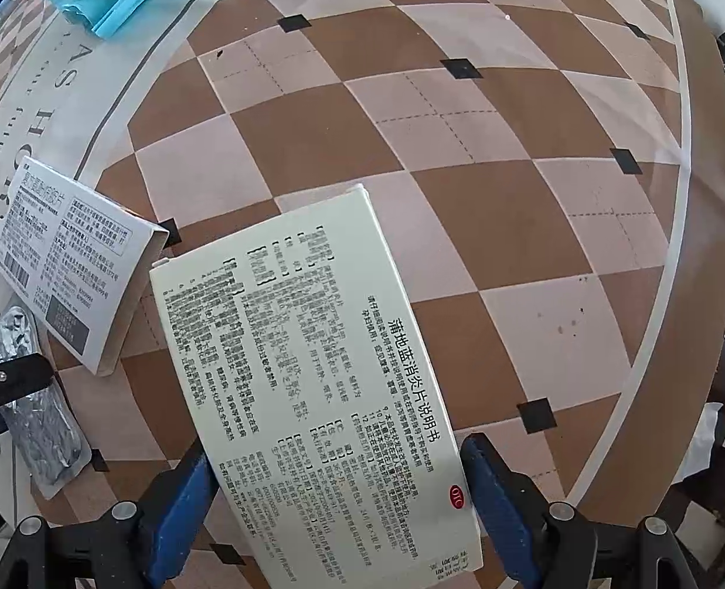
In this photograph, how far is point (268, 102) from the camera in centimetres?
19.7

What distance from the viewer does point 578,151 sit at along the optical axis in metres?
0.179

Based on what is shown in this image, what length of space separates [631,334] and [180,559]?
232mm

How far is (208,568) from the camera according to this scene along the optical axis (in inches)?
6.59

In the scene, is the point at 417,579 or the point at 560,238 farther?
the point at 560,238

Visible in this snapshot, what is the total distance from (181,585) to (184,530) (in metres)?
0.191

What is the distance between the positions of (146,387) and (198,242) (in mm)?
91

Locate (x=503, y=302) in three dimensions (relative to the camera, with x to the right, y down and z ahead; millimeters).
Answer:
(72, 3, 176)

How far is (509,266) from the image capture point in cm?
17.7

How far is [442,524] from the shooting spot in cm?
10.0

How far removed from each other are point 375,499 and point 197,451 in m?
0.060

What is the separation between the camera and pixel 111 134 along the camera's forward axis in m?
0.206

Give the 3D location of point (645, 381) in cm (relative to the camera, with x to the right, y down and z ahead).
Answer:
(17.1, 4.5, 16.3)

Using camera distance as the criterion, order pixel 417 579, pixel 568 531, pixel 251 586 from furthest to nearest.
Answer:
pixel 251 586 → pixel 417 579 → pixel 568 531

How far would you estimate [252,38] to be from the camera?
0.204 metres

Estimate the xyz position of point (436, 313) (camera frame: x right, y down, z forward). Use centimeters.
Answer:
(3.7, 0.9, 17.8)

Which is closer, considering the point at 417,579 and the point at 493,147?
the point at 417,579

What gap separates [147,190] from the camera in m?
0.198

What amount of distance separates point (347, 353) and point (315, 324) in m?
0.013

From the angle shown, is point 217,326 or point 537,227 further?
point 537,227

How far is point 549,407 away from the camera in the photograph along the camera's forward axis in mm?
168

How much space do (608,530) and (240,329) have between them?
122 millimetres

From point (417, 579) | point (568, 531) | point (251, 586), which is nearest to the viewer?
point (568, 531)
